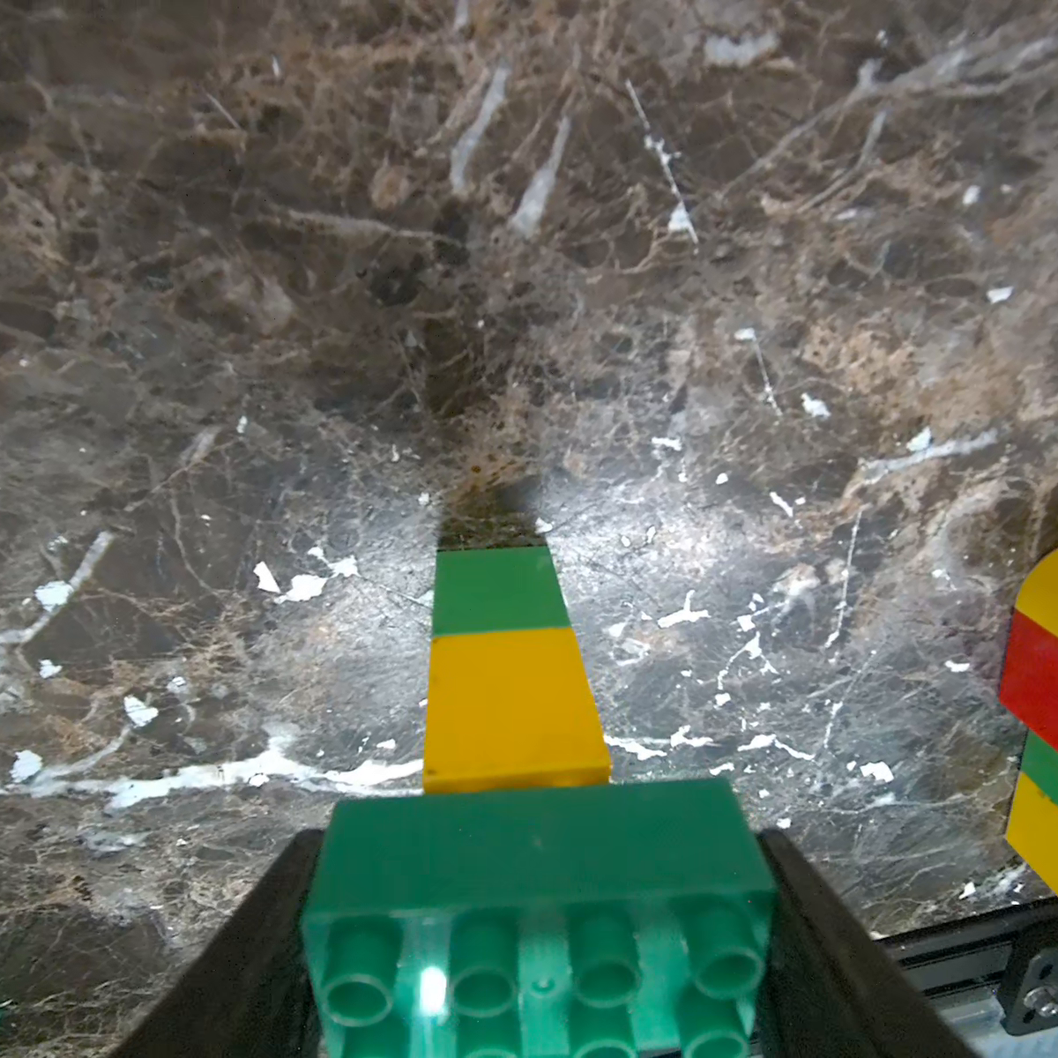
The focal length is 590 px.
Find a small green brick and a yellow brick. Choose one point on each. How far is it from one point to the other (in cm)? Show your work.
Small green brick: pixel (495, 590), depth ~ 14.7 cm
Yellow brick: pixel (510, 709), depth ~ 11.3 cm
Gap in the image plane ~ 1.9 cm
Depth gap = 14.7 - 11.3 = 3.4 cm
Total distance = sqrt(gap in the image plane**2 + depth gap**2) = sqrt(1.9**2 + 3.4**2) = 3.9 cm
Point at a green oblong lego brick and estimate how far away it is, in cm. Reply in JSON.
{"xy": [540, 906], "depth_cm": 7.7}
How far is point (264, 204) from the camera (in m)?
0.127
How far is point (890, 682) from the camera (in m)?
0.205
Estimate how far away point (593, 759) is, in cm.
10.3
